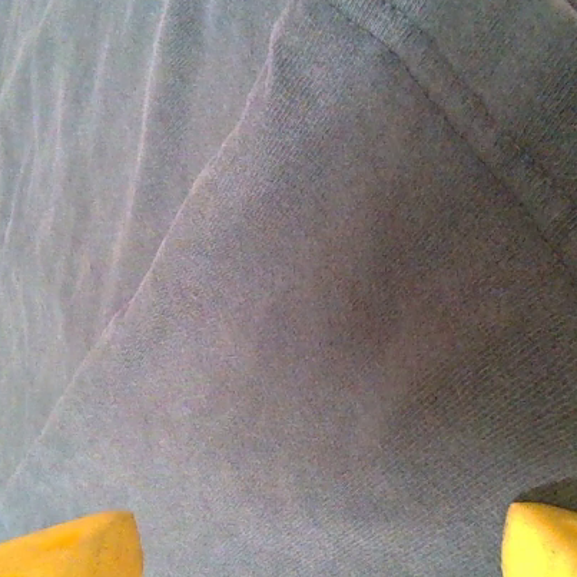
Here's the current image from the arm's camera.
by how far is the grey cloth at (325, 271) above or below the gripper axis in the wrist cam image
Say it as you would aloud. three centimetres up
gripper pushed 8 centimetres where it points... still short of the grey cloth at (325, 271)? Answer yes or no. no
